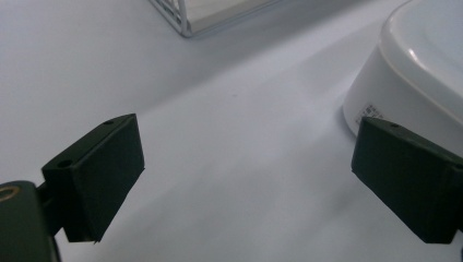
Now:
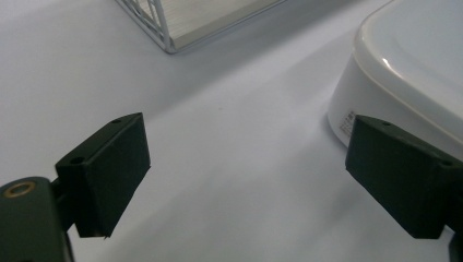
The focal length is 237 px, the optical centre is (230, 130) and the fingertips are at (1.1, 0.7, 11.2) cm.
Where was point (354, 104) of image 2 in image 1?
[373, 97]
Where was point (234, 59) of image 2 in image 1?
[250, 47]
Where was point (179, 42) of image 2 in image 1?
[196, 25]
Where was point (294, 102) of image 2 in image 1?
[310, 93]
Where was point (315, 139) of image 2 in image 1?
[327, 132]
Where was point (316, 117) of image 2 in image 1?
[331, 109]
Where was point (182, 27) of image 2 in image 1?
[201, 11]
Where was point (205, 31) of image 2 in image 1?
[223, 16]
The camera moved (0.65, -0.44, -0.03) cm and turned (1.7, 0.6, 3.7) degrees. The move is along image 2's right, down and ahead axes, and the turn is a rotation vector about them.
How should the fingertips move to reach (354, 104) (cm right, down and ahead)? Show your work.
In image 1: (373, 97)
Lens distortion: small
Corrected for the turn = (373, 97) rotated by (-1.7, -0.6, -3.7) degrees = (367, 95)
Shift in x = 367 - 354 = 13 px
Pixels from centre = 367 - 230 = 137 px
Depth = (focal length * move right - pixels from centre * move ahead) / shift = (237 * 0.65 - 137 * (-0.03)) / 13 = (154.05 - (-4.11)) / 13 = 158.16 / 13 = 12.2 cm
Right of the camera = (x - centre x) * depth / focal length = (354 - 230) * 12.2 / 237 = 6.4 cm
Down from the camera = (y - centre y) * depth / focal length = (104 - 130) * 12.2 / 237 = -1.3 cm
Offset = (right, down, depth) - fingertips = (6.4, -1.3, 12.2) - (1.1, 0.7, 11.2) = (5.3, -2.0, 1.0) cm
Would the fingertips close on that exact spot? no
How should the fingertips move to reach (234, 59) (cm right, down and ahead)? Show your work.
In image 1: (250, 47)
Lens distortion: small
Corrected for the turn = (250, 47) rotated by (-1.7, -0.6, -3.7) degrees = (242, 54)
Shift in x = 242 - 234 = 8 px, too small to triangulate
Depth by eye: about 18.5 cm
Right of the camera = (x - centre x) * depth / focal length = (234 - 230) * 18.5 / 237 = 0.3 cm
Down from the camera = (y - centre y) * depth / focal length = (59 - 130) * 18.5 / 237 = -5.5 cm
Offset = (right, down, depth) - fingertips = (0.3, -5.5, 18.5) - (1.1, 0.7, 11.2) = (-0.8, -6.2, 7.3) cm
Would the fingertips close on that exact spot? no
